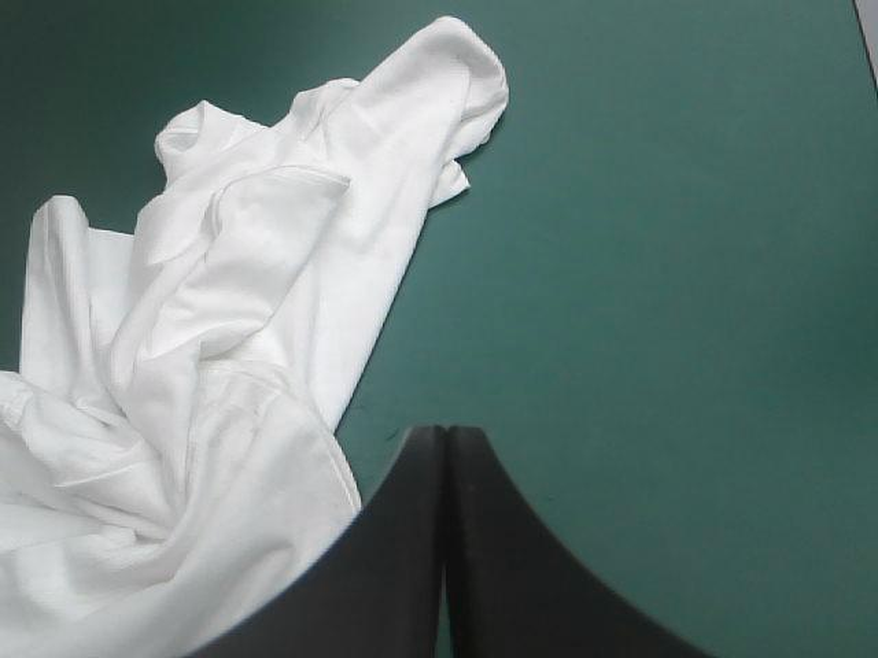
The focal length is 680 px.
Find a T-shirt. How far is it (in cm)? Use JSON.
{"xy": [206, 344], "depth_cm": 36.3}
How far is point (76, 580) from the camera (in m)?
0.312
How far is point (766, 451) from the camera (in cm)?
36.7
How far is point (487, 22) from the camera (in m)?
0.481
